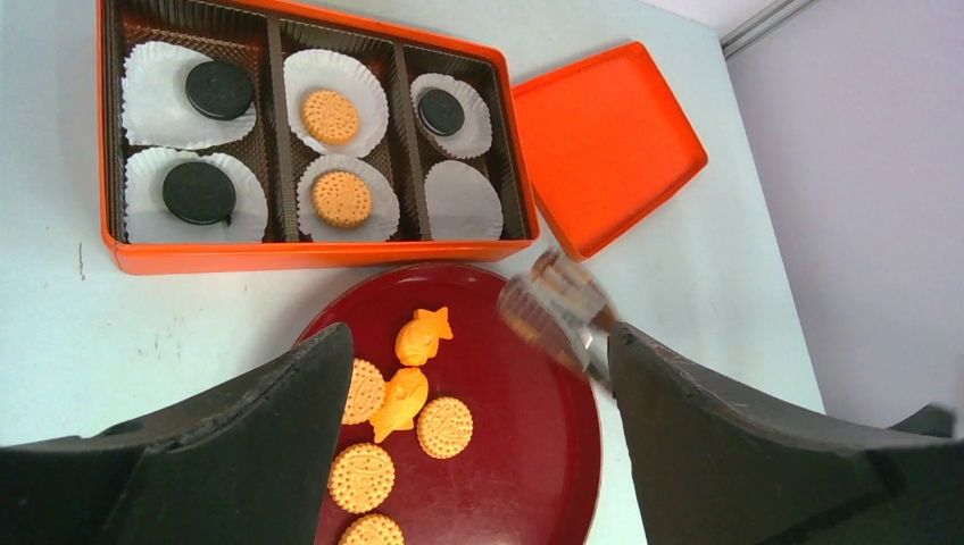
Question: If the robot kept only the right half of the image, would the tan cookie at pixel (330,114) still be visible?
Options: yes | no
Answer: no

Question: If you spun the picture half a turn, which of the round cookie at pixel (366,391) or the tan cookie at pixel (330,114) would sit higher in the frame?
Options: the tan cookie | the round cookie
Answer: the round cookie

